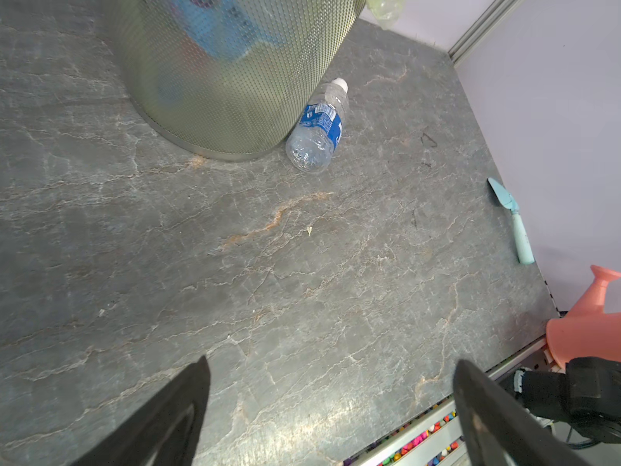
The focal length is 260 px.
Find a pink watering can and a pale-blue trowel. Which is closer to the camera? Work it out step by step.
Pink watering can: pixel (613, 337), depth ≈ 43.8 cm
Pale-blue trowel: pixel (504, 196), depth ≈ 58.6 cm
Compare the depths: 43.8 < 58.6
Closer to the camera: pink watering can
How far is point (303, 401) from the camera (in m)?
0.286
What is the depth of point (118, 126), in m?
0.291
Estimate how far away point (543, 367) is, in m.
0.487
